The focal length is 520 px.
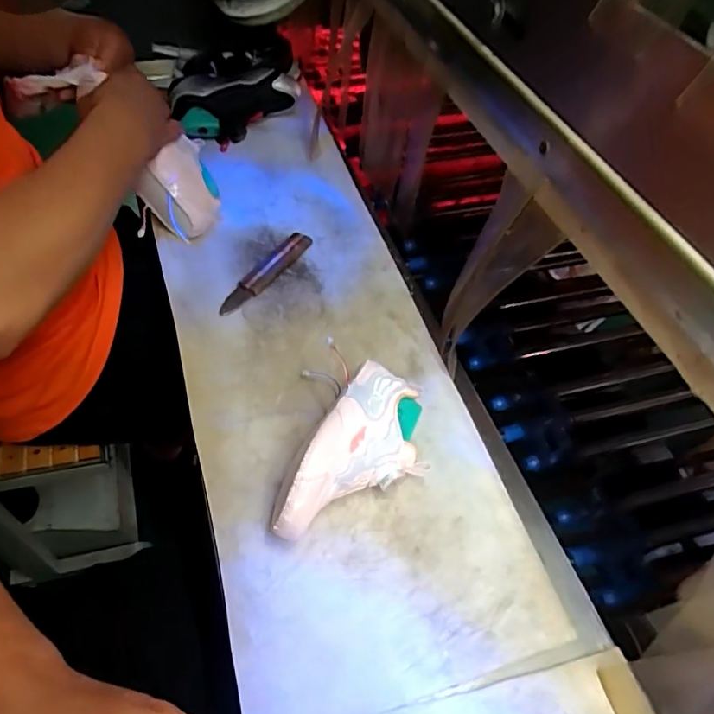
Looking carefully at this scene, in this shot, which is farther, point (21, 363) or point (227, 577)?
point (21, 363)

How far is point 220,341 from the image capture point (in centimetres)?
55.8

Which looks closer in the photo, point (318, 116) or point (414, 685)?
point (414, 685)

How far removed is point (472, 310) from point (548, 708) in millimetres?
329

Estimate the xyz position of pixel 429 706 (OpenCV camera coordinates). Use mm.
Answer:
(50, 254, 376)

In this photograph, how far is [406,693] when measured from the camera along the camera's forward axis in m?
0.379

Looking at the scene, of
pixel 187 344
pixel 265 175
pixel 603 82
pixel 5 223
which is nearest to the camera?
pixel 5 223

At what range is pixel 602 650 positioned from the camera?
42.1cm

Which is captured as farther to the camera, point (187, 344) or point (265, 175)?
point (265, 175)

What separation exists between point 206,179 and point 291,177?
0.533 feet

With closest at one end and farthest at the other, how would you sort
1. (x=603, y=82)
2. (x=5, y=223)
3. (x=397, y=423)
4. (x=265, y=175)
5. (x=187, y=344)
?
(x=5, y=223)
(x=603, y=82)
(x=397, y=423)
(x=187, y=344)
(x=265, y=175)

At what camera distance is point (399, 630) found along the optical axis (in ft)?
1.330

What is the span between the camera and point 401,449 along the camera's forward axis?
0.462m

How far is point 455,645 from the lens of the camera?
406 mm

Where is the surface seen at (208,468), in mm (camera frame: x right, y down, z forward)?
(-136, 101, 453)

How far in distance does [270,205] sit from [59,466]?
47.6cm

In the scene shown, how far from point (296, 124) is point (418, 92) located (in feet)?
0.693

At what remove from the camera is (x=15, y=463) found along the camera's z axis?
66.9 cm

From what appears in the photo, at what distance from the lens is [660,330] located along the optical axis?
37.5cm

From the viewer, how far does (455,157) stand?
932 millimetres

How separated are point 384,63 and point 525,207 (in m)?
0.369

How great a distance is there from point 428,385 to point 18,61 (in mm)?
639

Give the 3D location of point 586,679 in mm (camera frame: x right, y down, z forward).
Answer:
(168, 243, 405)
